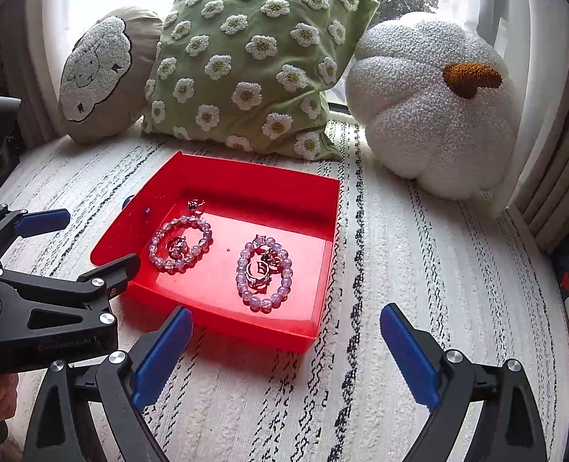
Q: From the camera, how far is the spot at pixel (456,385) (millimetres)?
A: The depth is 51 mm.
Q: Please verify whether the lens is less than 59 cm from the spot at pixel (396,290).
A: Yes.
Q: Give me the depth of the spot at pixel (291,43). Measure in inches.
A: It's 11.8 in away.
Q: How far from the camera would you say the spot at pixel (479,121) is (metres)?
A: Around 0.241 m.
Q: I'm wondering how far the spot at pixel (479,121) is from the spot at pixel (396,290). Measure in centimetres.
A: Around 27.4 cm, point to point.
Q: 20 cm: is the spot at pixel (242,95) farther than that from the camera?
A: Yes.
